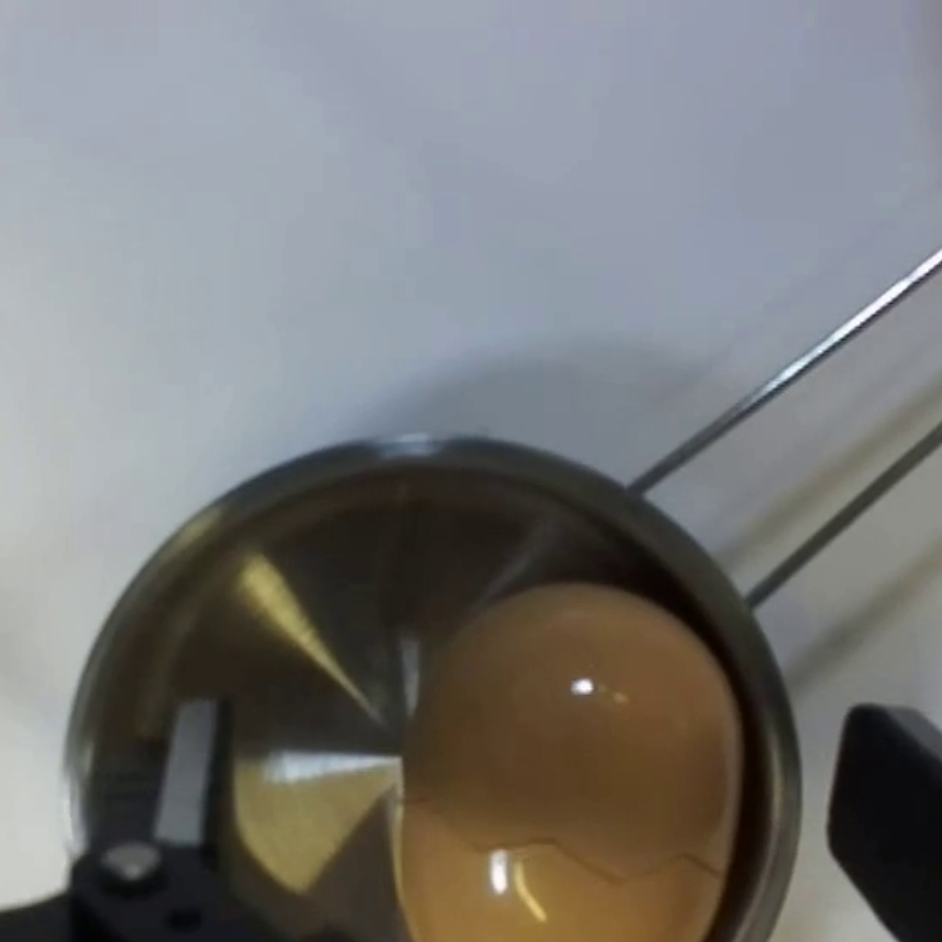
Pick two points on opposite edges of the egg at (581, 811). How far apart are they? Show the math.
Physical span ≈ 4.5 cm
Endpoints: (403, 796), (735, 825)
Apparent span = √((735 - 403)² + (825 - 796)²) = 333 px
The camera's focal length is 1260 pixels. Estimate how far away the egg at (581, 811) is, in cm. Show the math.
Depth = focal length · physical span / apparent span = 1260 · 4.5 / 333 = 17.0 cm
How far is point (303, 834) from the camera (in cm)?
19.2
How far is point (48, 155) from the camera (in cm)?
19.7
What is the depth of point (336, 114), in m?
0.191
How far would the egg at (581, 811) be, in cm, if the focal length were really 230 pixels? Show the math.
Depth = focal length · physical span / apparent span = 230 · 4.5 / 333 = 3.1 cm
